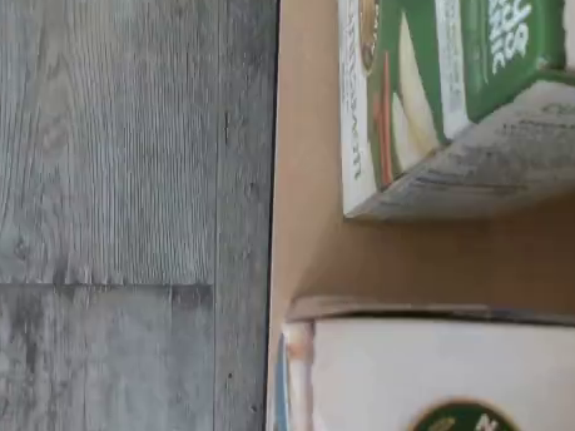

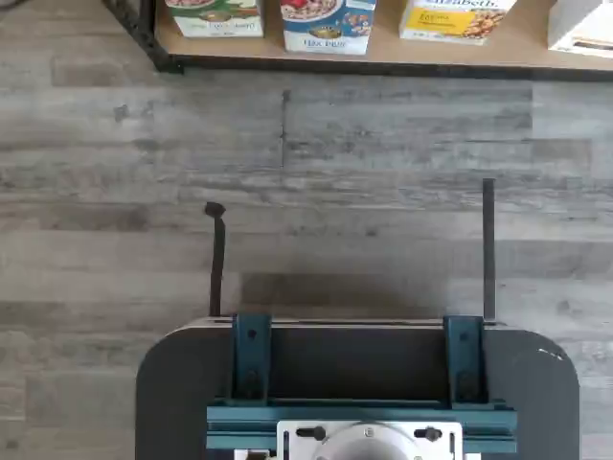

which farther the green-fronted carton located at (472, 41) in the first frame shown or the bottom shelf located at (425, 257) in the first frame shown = the bottom shelf
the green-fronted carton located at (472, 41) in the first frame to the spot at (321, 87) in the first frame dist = 18 cm
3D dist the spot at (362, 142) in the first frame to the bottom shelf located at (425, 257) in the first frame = 8 cm
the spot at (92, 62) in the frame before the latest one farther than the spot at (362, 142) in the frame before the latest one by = 15 cm
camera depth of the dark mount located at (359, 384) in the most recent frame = 66 cm
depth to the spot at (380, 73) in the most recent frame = 97 cm
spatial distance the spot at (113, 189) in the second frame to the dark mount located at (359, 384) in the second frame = 58 cm
